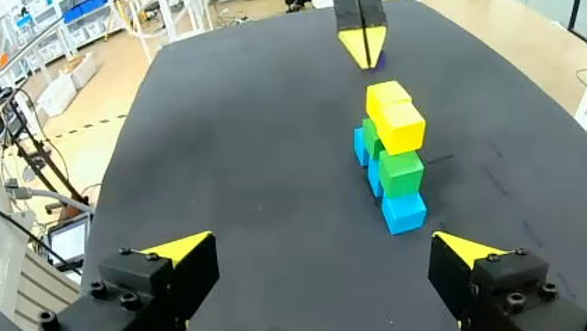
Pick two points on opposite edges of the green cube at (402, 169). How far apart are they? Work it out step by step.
Physical size ≈ 3.5 cm
Edge pixels: (402, 154), (402, 195)
Size in pixels = 195 − 154 = 41 px
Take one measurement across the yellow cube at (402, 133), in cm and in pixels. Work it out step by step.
Physical size ≈ 4.0 cm
Edge pixels: (396, 104), (407, 152)
Size in pixels = √((407 − 396)² + (152 − 104)²) = 49 px
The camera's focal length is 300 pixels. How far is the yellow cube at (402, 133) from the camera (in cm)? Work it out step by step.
Depth = focal length × physical size ÷ size in pixels = 300 × 4.0 ÷ 49 = 24.5 cm
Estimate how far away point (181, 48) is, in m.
0.591
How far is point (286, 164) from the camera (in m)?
0.320
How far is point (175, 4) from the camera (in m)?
3.257
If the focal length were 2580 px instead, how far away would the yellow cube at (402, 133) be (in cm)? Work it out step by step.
Depth = focal length × physical size ÷ size in pixels = 2580 × 4.0 ÷ 49 = 210.6 cm
